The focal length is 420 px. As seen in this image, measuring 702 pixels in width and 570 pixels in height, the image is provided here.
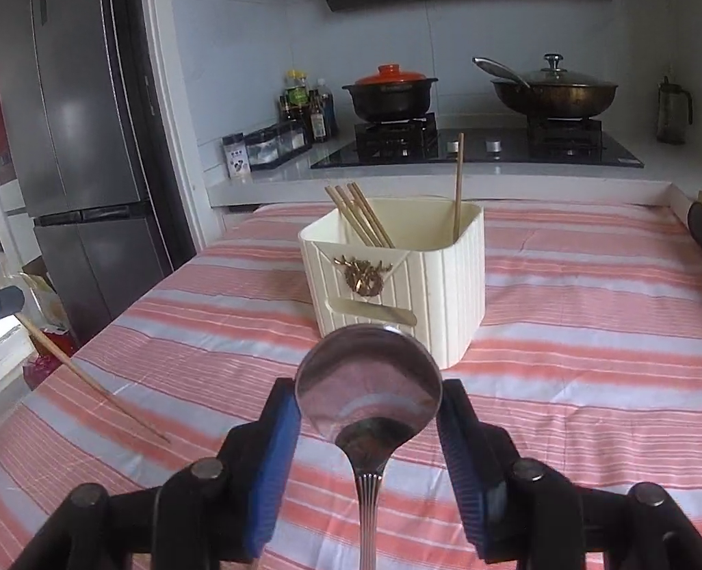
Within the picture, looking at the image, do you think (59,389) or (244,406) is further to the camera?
(59,389)

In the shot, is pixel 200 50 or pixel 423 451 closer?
pixel 423 451

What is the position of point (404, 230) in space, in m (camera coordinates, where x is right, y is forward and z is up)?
(0.060, 0.469, 0.062)

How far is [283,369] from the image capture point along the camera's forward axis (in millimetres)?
428

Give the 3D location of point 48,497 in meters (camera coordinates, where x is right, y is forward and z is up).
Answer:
(-0.289, 0.284, -0.202)

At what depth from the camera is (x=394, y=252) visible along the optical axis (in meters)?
0.346

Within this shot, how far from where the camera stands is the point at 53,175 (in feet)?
3.724

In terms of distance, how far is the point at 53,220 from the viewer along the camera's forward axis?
1254 mm

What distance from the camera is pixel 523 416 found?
0.319 metres

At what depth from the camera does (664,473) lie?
227 mm

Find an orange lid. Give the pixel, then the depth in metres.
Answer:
[390, 75], 0.970 metres

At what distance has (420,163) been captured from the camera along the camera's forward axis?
0.861 metres

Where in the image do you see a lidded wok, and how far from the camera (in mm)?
(555, 92), 760 mm

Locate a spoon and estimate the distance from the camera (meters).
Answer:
(367, 386), 0.116 meters

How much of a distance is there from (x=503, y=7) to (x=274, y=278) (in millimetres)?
1079

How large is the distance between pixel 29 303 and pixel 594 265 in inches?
95.55

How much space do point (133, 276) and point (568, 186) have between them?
1.188 metres

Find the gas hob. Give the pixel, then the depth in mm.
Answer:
(477, 150), 911 mm

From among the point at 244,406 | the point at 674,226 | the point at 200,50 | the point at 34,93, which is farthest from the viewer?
the point at 34,93

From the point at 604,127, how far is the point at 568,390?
43.70 inches

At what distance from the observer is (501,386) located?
0.353m
